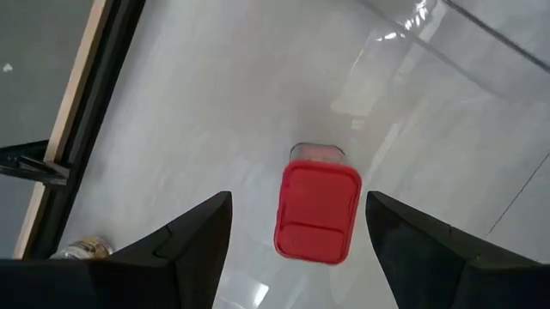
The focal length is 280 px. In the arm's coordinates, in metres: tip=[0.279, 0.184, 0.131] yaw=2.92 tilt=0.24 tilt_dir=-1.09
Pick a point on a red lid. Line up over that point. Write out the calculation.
Red lid: at (318, 210)
Spot straight below the gripper: (309, 174)
Error right in the picture: about 0.006 m
Error up in the picture: about -0.022 m
Picture right, in the arm's axes = (cos(yaw), sin(yaw)) = (cos(2.92), sin(2.92)) = (-0.976, 0.220)
Picture up, in the arm's axes = (-sin(yaw), cos(yaw)) = (-0.220, -0.976)
Move = error right * picture right + error up * picture up = 0.006 * (-0.976, 0.220) + (-0.022) * (-0.220, -0.976) = (-0.001, 0.023) m
Target = tip + move = (0.279, 0.184) + (-0.001, 0.023) = (0.278, 0.207) m
Distance to move = sqrt((-0.001)^2 + 0.023^2) = 0.023 m
Lined up before moving (within 0.02 m)? 0.023 >= 0.02, so no
